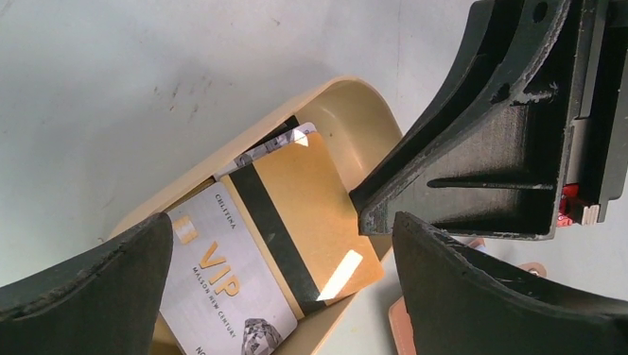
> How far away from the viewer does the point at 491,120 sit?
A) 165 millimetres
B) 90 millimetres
A) 165 millimetres
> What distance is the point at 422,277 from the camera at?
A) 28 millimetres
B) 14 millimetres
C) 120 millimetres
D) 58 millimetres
C) 120 millimetres
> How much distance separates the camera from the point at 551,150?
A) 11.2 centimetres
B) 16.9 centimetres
B) 16.9 centimetres
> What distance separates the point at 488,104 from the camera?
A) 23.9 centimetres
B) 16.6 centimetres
B) 16.6 centimetres
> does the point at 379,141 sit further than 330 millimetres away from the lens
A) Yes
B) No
B) No
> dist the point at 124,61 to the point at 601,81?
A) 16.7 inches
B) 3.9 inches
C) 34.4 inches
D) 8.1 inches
D) 8.1 inches
